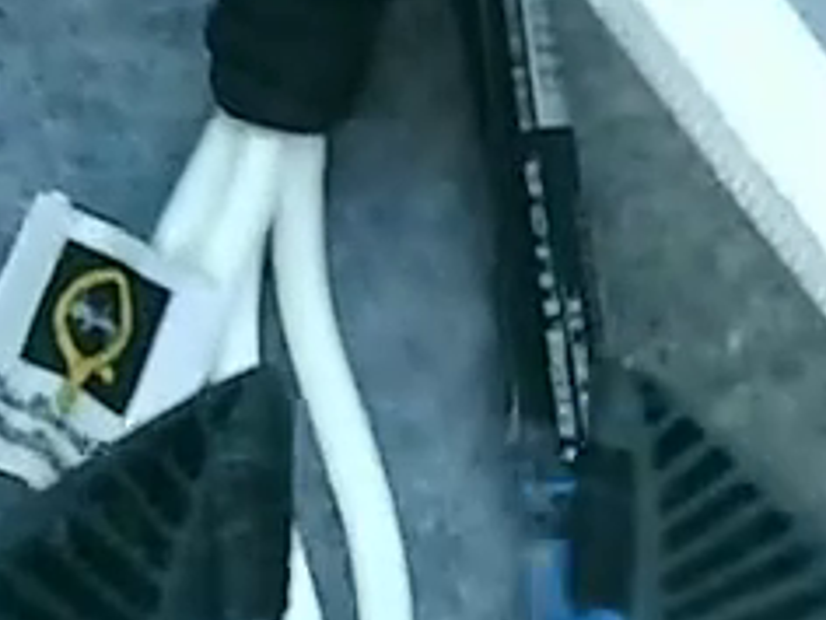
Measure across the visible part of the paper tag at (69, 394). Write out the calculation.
Actual span ≈ 3.0 cm
Edge pixels: (25, 483), (146, 241)
Span in pixels = √((146 − 25)² + (483 − 241)²) = 271 px
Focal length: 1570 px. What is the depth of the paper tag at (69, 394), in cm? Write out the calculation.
Depth = focal length × actual span ÷ span in pixels = 1570 × 3.0 ÷ 271 = 17.4 cm
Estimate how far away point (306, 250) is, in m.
0.17
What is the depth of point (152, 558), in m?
0.10
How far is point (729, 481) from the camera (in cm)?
11.3
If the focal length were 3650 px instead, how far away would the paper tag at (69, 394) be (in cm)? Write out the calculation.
Depth = focal length × actual span ÷ span in pixels = 3650 × 3.0 ÷ 271 = 40.4 cm
